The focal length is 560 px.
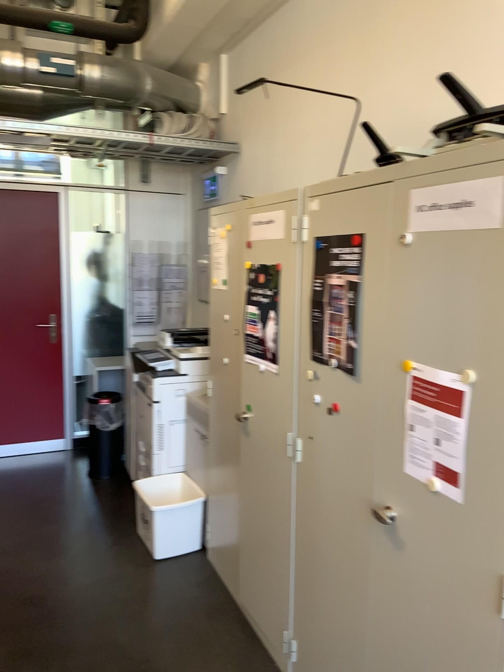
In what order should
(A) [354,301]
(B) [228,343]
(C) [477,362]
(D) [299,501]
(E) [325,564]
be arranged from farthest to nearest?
(B) [228,343], (D) [299,501], (E) [325,564], (A) [354,301], (C) [477,362]

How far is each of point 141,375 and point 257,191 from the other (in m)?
1.35

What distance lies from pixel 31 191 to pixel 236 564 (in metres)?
3.22

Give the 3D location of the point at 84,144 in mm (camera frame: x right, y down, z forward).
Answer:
(-1099, -1213, 3686)

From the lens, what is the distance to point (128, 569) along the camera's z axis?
292 centimetres

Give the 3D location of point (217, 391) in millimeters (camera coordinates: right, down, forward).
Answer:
(-160, 303, 2709)

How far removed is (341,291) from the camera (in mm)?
1686

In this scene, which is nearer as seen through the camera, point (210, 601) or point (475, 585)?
point (475, 585)

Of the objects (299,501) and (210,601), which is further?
(210,601)

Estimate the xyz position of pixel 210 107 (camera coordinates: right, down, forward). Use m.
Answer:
(-0.30, -1.62, 4.11)

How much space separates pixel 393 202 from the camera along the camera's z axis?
145 cm

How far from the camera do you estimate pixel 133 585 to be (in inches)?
110

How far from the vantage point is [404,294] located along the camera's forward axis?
1421mm

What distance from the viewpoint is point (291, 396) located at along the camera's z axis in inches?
78.7

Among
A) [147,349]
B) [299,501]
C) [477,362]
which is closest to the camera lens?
[477,362]

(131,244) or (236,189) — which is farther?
(131,244)

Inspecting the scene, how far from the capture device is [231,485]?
259 cm

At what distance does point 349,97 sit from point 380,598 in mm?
2031

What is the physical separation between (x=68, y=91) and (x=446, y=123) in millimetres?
2700

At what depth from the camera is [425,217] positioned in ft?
4.34

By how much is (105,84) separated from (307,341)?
242 cm

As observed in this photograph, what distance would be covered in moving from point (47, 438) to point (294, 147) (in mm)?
3202

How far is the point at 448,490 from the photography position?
130 cm
